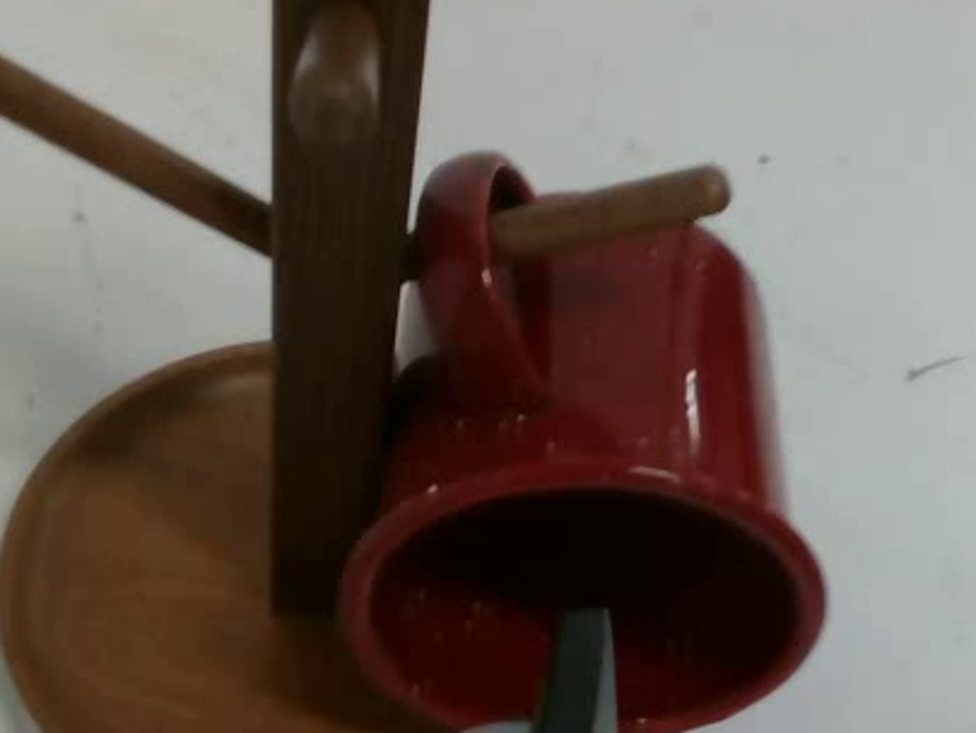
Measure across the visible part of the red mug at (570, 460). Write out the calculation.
Actual size ≈ 7.8 cm
Edges: (399, 426), (779, 503)
Apparent size = √((779 - 399)² + (503 - 426)²) = 388 px
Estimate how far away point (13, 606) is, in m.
0.338
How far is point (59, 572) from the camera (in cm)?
34.9
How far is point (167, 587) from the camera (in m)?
0.356
